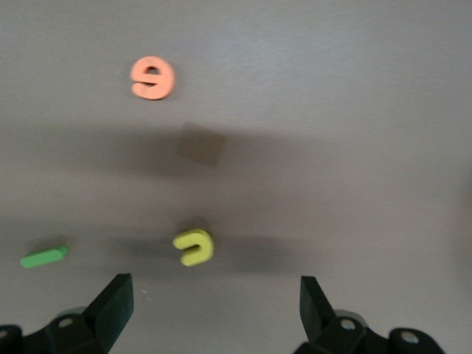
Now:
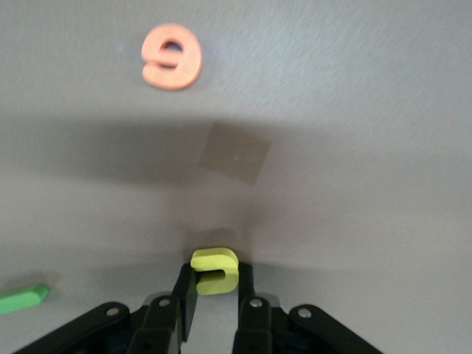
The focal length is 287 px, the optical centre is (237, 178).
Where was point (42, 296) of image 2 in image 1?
[63, 254]
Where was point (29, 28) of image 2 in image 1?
[54, 60]
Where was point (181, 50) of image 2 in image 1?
[158, 73]
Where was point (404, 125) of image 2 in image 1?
[325, 122]
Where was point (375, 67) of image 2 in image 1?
[300, 80]
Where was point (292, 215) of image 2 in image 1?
[246, 191]
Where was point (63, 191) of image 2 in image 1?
[77, 175]
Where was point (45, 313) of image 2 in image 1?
[65, 268]
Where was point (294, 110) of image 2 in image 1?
[243, 113]
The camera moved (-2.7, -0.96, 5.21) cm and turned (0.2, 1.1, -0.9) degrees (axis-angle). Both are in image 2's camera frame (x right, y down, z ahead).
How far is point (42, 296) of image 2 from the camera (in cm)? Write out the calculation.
Match in image 1: (63, 254)
Lens distortion: small
Without the rotation = (63, 254) rotated by (-0.2, -1.1, 0.9) degrees = (54, 253)
Disparity in y = 253 - 296 = -43 px
Pixels from centre = 253 - 178 = 75 px
Depth = (focal length * move down - pixels from centre * move ahead) / disparity = (287 * (-0.96) - 75 * 5.21) / (-43) = (-275.52 - 390.75) / (-43) = -666.27 / (-43) = 15.5 cm
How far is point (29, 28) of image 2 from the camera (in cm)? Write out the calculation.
Match in image 1: (54, 60)
Lens distortion: small
Without the rotation = (54, 60) rotated by (-0.2, -1.1, 0.9) degrees = (48, 57)
Disparity in y = 57 - 28 = 29 px
Pixels from centre = 57 - 178 = -121 px
Depth = (focal length * move down - pixels from centre * move ahead) / disparity = (287 * (-0.96) - (-121) * 5.21) / 29 = (-275.52 - (-630.41)) / 29 = 354.89 / 29 = 12.2 cm
